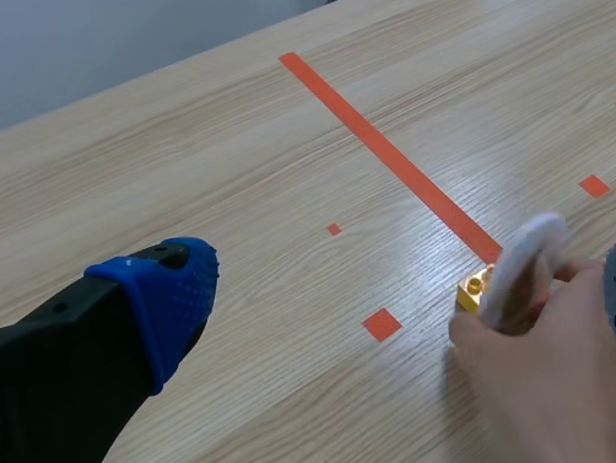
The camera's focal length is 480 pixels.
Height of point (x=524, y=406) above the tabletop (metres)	0.081
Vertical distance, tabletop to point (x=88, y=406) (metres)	0.227
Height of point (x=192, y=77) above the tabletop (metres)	0.000
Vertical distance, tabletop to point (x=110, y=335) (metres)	0.229
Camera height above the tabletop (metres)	0.303
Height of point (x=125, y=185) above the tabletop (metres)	0.000
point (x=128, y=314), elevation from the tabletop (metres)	0.227
